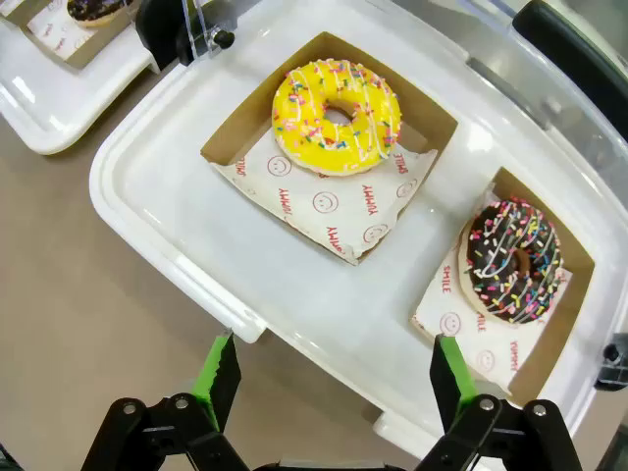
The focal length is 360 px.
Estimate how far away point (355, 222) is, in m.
0.248
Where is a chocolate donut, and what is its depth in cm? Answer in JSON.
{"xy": [508, 255], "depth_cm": 22.1}
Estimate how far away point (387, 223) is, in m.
0.242
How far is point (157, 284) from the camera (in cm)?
23.9
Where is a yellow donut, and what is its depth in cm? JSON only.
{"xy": [328, 147], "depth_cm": 22.9}
